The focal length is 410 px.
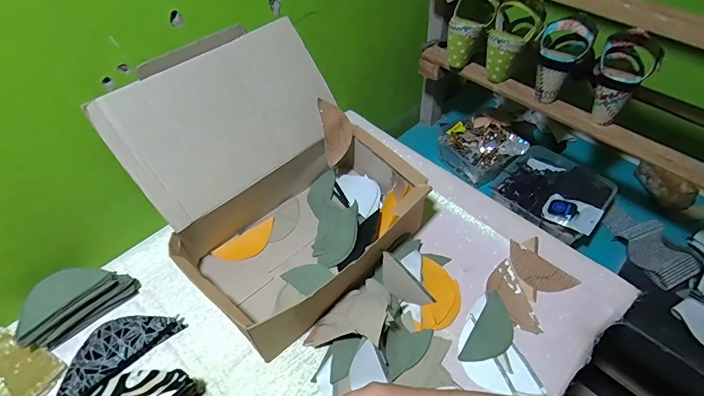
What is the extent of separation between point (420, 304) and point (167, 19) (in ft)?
1.66

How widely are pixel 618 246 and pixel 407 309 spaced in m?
0.47

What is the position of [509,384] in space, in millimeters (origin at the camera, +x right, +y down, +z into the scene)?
(203, 239, 514)

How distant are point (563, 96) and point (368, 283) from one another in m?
0.57

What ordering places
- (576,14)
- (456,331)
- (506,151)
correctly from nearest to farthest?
(456,331) → (576,14) → (506,151)

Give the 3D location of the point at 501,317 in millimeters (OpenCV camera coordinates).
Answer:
(214, 169, 565)

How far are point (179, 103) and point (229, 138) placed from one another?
0.260 ft

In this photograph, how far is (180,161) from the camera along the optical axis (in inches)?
22.40

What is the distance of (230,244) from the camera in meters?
0.66

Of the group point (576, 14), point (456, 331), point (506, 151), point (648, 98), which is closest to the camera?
point (456, 331)

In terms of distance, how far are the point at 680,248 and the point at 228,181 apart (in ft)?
2.71

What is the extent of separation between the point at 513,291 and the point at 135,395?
495 millimetres

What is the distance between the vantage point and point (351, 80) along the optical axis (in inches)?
32.32

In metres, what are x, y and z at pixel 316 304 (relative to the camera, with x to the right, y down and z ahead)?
(-0.042, 0.133, 0.514)

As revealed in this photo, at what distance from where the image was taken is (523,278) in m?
0.60

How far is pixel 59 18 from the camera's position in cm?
46.4

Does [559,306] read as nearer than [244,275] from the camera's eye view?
Yes

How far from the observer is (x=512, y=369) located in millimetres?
524

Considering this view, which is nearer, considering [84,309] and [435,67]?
[84,309]

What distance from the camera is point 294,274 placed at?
2.026 ft

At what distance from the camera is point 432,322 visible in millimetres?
571

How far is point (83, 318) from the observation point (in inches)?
23.33

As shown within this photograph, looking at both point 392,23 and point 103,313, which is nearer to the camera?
point 103,313
